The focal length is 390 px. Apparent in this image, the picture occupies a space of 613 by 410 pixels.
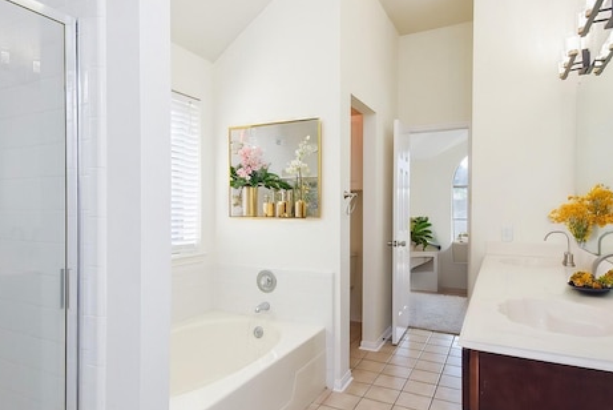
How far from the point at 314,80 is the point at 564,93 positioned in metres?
1.87

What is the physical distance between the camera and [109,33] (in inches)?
48.8

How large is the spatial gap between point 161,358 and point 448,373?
7.85 feet

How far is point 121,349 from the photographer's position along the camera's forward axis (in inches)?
47.2

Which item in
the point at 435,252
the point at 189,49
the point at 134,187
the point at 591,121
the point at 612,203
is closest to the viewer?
the point at 134,187

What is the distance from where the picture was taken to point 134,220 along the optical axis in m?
1.17

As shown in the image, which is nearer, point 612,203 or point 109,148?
point 109,148

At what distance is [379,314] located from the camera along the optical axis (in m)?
3.50

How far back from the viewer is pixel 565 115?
288 cm

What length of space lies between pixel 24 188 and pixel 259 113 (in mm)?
1834

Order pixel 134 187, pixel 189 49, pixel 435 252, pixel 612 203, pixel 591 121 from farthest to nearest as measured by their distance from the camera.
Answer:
pixel 435 252, pixel 189 49, pixel 591 121, pixel 612 203, pixel 134 187

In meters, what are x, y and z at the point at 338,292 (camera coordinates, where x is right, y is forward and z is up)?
(0.22, 2.65, -0.61)

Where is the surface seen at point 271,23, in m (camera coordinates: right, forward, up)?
(-0.26, 2.92, 1.35)

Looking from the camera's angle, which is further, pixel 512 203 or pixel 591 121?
pixel 512 203

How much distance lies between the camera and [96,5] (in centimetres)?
125

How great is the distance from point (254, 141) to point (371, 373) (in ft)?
6.50

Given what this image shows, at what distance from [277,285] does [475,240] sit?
5.37ft

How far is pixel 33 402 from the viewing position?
1.34 metres

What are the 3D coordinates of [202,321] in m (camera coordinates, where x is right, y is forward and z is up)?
(-0.75, 2.76, -0.84)

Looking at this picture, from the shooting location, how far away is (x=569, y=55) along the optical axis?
2.41 meters

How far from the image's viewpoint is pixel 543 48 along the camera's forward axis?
2.95m

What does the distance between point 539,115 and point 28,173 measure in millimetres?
3218
